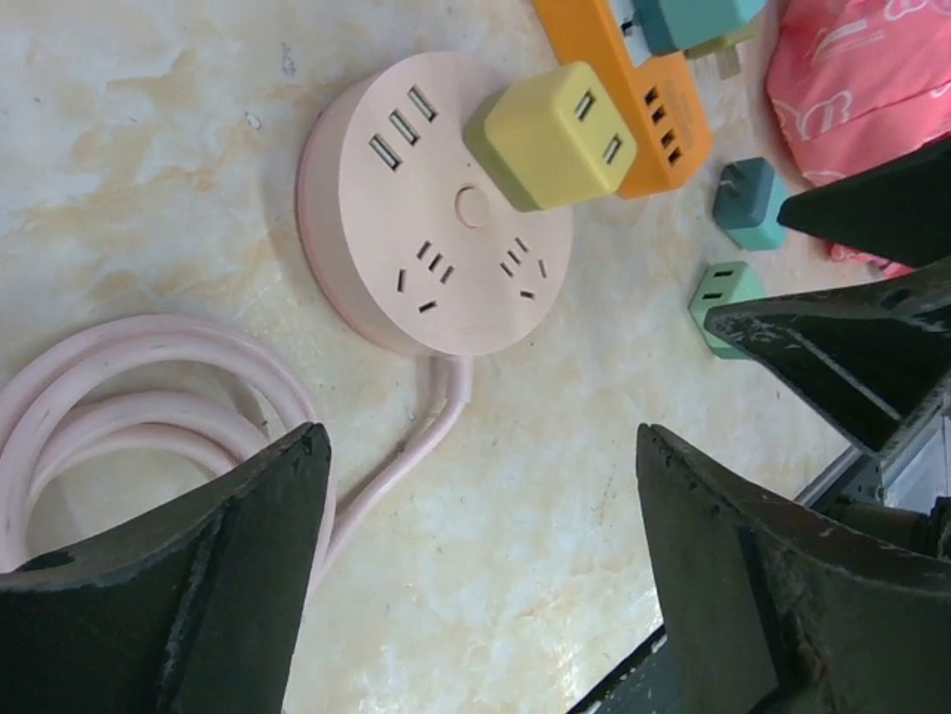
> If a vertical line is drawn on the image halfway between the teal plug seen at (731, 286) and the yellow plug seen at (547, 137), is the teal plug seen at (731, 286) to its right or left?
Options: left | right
right
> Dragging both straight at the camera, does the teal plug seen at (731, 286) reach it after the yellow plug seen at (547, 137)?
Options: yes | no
yes
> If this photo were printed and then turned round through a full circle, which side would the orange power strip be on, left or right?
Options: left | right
right
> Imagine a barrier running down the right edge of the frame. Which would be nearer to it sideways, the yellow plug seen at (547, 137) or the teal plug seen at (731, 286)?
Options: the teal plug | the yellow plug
the teal plug
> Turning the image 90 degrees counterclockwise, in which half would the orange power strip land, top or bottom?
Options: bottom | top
top
